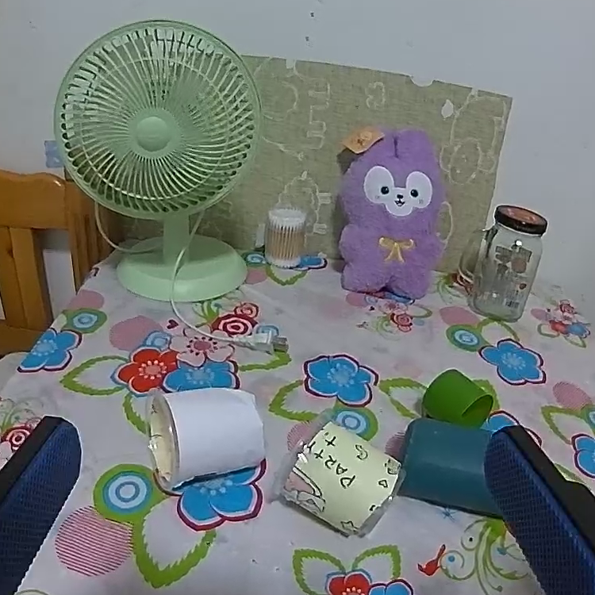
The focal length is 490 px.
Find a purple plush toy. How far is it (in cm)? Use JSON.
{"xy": [391, 188], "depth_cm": 60.9}
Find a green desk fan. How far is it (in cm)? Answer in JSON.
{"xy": [157, 113], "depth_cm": 44.1}
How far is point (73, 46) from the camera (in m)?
0.608
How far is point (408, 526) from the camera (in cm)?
32.3
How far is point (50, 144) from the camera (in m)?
0.677
